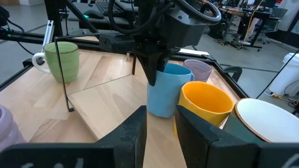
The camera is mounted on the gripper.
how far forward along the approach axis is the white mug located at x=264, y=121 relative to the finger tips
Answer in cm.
6.9 cm
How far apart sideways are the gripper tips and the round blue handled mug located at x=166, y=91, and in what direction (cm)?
right by 2.2 cm
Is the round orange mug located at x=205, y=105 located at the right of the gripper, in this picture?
yes
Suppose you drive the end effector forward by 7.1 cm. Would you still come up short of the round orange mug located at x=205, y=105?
yes
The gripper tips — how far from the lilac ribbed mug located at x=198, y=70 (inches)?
15.0 in
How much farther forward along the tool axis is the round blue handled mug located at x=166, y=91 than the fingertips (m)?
0.173 m
